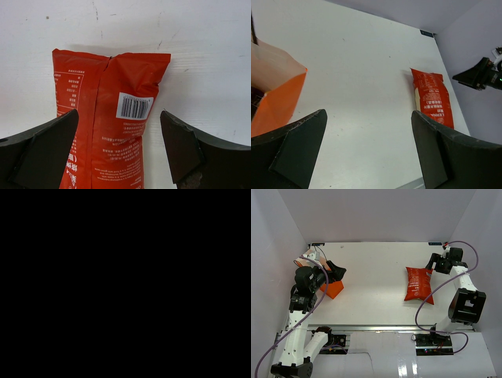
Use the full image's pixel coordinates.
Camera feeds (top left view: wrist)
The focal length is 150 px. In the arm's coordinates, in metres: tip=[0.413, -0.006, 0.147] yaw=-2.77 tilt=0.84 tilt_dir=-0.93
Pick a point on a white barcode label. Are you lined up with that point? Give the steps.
White barcode label: pixel (135, 106)
Spot straight below the gripper: (132, 106)
Gap right in the picture ≈ 0.003 m
Gap up in the picture ≈ 0.000 m
Picture right, in the arm's axes = (cos(yaw), sin(yaw)) = (cos(-2.77), sin(-2.77)) = (-0.932, -0.363)
Picture up, in the arm's axes = (-sin(yaw), cos(yaw)) = (0.363, -0.932)
Move = gap right · picture right + gap up · picture up = 0.003 · (-0.932, -0.363) + 0.000 · (0.363, -0.932) = (-0.003, -0.001) m
Target = tip + move = (0.413, -0.006) + (-0.003, -0.001) = (0.410, -0.007) m
Length of the move = √((-0.003)² + (-0.001)²) = 0.003 m
Lined up (within 0.02 m)? 0.003 < 0.02, so yes
